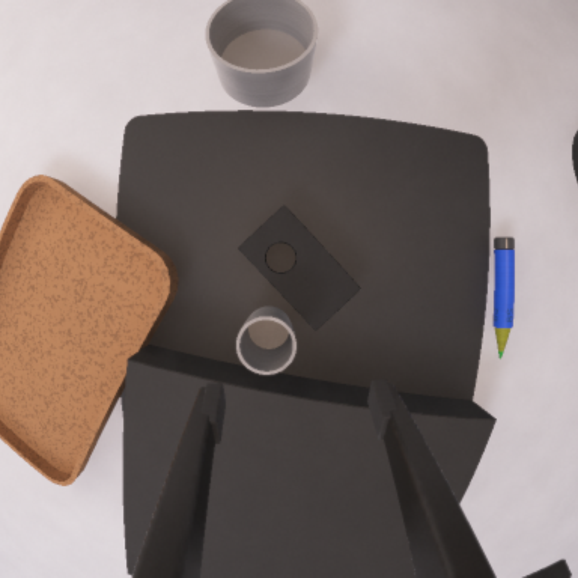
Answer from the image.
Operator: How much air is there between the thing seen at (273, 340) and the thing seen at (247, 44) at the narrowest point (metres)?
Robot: 0.135 m
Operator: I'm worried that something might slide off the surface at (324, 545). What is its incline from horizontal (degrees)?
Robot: 0°
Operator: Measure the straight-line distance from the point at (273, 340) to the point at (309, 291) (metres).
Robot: 0.044 m
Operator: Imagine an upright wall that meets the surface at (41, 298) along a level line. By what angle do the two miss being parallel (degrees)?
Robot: 90°
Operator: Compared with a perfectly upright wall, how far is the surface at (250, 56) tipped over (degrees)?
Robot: 90°
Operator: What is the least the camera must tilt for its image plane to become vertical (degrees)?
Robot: 85°
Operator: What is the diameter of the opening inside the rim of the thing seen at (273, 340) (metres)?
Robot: 0.029 m
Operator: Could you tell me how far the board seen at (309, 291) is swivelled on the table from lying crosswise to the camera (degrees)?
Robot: 47°
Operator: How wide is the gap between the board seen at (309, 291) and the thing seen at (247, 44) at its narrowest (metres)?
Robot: 0.073 m
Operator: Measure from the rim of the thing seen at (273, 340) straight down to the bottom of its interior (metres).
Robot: 0.044 m
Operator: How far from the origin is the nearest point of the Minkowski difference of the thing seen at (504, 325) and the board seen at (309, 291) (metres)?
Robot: 0.106 m
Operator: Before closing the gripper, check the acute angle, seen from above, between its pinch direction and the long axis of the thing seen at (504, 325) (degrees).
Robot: 88°
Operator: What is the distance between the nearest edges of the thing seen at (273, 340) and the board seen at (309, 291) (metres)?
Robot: 0.007 m
